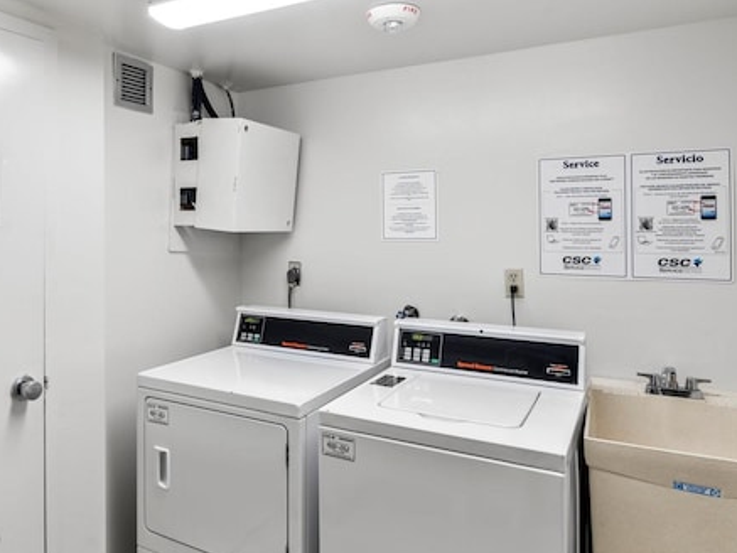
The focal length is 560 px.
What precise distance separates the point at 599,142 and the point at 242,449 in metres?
1.77

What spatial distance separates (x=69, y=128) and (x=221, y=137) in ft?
2.13

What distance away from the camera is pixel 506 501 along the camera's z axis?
5.10 feet

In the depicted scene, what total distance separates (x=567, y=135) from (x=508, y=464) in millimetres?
1383

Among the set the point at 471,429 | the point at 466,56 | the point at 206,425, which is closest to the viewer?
the point at 471,429

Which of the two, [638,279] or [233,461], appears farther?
[638,279]

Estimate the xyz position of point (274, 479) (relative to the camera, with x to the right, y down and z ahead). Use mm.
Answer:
(-314, 659, 1844)

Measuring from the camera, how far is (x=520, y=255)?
7.97 ft

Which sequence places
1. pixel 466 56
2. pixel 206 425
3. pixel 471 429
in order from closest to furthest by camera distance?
pixel 471 429 → pixel 206 425 → pixel 466 56

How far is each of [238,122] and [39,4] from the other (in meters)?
0.89

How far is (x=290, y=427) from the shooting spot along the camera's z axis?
1817 millimetres

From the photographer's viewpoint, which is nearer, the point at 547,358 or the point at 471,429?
the point at 471,429

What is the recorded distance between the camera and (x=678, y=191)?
221 cm

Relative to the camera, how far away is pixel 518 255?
2.43m

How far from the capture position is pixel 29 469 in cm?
185

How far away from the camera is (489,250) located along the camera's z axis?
2.48m

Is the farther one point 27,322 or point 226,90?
point 226,90

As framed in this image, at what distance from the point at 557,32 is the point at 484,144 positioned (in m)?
0.50

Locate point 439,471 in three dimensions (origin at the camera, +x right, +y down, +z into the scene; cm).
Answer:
(19, 54, 162)

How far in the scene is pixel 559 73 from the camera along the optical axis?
2322 millimetres

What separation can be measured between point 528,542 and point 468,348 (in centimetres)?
80

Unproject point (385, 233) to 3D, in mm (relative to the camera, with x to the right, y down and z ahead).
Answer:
(70, -207, 2654)

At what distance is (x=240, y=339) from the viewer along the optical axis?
264 cm
